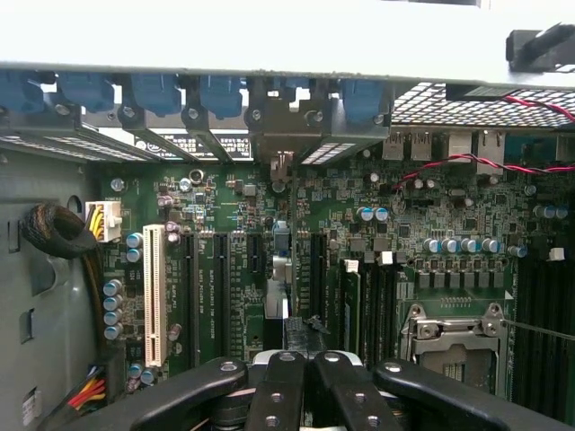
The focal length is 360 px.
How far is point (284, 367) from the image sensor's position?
102mm

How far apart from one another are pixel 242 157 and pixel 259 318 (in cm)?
10.3

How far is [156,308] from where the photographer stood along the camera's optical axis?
0.214 metres

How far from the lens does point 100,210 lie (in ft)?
0.645

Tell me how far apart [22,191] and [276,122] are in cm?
12.4

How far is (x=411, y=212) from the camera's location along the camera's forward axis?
0.764 feet

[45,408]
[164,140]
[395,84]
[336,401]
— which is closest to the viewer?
[336,401]

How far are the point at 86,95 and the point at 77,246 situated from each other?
9.4 centimetres

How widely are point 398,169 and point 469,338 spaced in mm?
124

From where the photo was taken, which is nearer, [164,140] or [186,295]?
[164,140]

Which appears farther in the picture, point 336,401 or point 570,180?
point 570,180

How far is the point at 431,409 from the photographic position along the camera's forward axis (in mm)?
91

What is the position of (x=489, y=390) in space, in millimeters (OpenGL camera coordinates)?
(140, -118, -242)

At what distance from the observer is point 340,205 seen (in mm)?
230

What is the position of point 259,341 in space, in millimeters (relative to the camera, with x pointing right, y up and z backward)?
(-18, -80, -231)

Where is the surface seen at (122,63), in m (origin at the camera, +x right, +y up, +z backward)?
(-0.034, 0.033, -0.073)

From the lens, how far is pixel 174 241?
0.705 ft

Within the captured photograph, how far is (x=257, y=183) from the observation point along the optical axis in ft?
0.740

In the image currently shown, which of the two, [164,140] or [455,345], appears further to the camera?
[455,345]

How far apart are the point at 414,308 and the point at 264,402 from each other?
0.182 m

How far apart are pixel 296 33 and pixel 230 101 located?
0.037 metres

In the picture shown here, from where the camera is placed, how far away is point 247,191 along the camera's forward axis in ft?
0.732

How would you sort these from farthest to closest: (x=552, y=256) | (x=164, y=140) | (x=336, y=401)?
(x=552, y=256) → (x=164, y=140) → (x=336, y=401)
